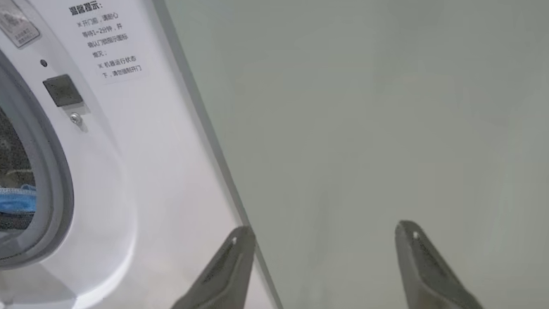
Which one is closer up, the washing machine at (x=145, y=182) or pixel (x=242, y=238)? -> Pixel (x=242, y=238), by the look of it.
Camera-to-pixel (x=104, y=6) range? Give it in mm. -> It's 235 millimeters away.
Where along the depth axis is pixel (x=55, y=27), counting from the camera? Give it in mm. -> The camera is 245 millimeters from pixel (x=55, y=27).
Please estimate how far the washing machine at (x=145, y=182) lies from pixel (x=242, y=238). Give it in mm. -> About 226 millimeters.
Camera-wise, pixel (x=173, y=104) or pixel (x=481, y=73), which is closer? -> That's pixel (x=481, y=73).
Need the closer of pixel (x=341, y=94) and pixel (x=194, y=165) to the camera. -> The nearer one is pixel (x=341, y=94).
